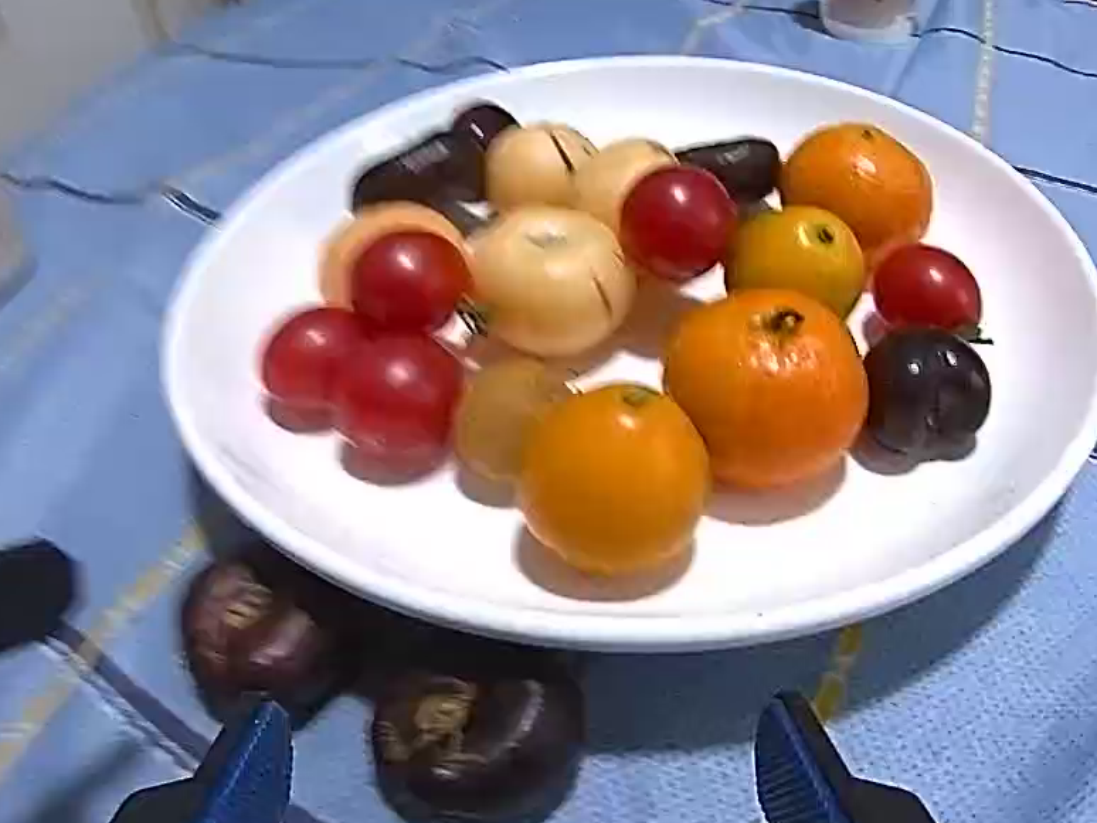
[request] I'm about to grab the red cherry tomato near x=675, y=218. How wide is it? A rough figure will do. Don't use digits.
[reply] three centimetres
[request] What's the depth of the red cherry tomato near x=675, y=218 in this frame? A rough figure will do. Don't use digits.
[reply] twenty-one centimetres
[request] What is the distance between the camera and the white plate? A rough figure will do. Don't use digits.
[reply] nineteen centimetres
